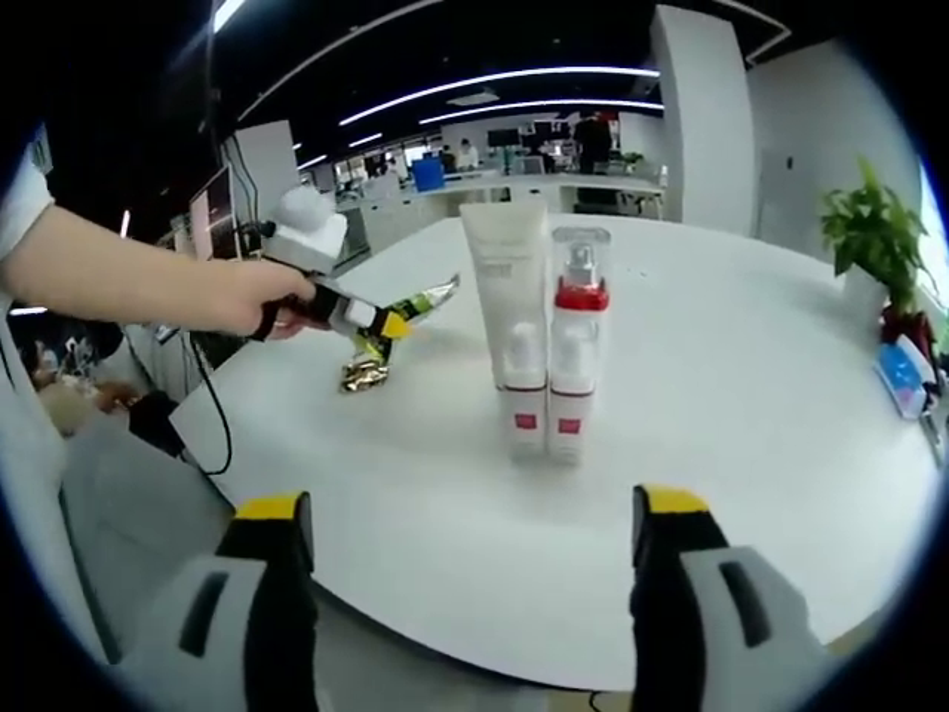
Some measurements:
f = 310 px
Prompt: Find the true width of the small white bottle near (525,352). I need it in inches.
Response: 1.1 inches

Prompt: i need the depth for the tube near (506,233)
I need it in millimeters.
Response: 193 millimeters

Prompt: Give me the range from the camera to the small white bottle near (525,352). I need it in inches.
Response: 7.3 inches

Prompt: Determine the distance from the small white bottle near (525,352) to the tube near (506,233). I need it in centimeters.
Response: 7.9 centimeters

